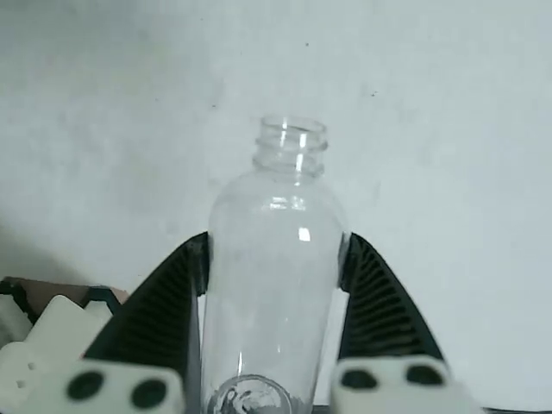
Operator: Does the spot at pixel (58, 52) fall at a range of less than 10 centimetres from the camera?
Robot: no
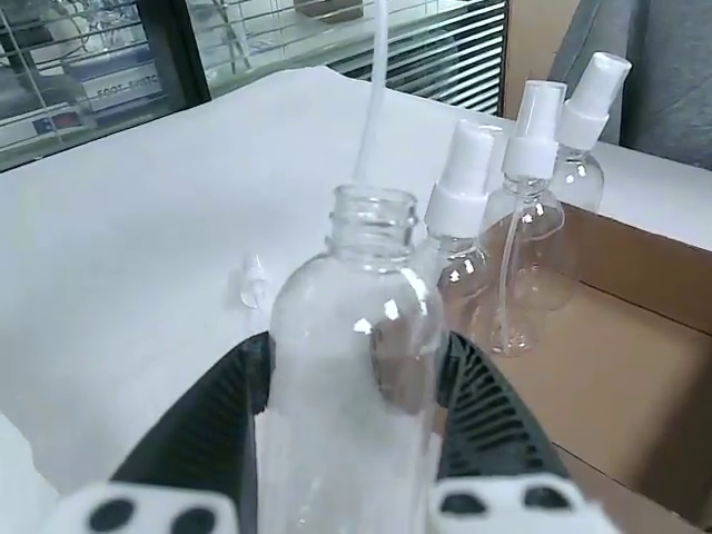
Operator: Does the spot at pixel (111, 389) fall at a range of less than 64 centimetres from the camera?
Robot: yes
